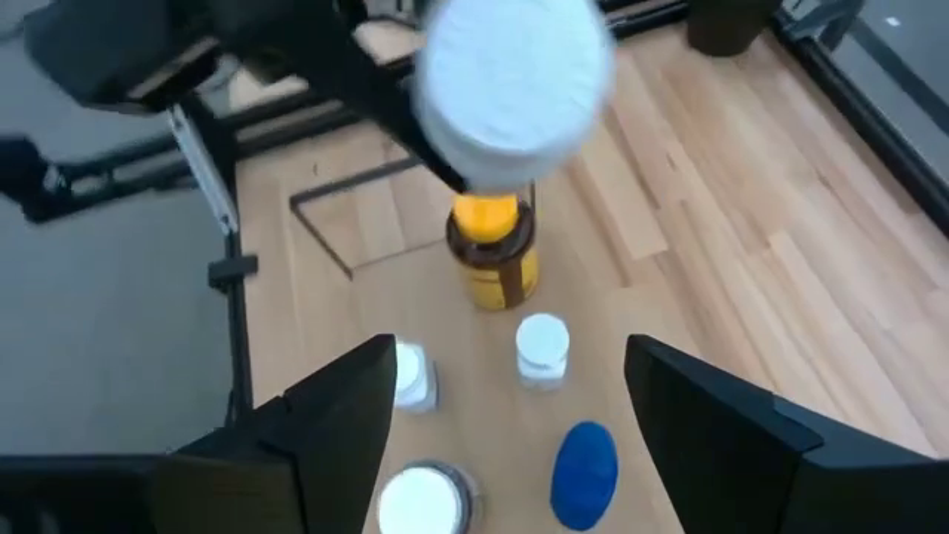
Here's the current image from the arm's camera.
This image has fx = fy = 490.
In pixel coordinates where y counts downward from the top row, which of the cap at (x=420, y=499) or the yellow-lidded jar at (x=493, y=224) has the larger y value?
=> the cap
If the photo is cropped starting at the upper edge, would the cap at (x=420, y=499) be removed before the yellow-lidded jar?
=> no
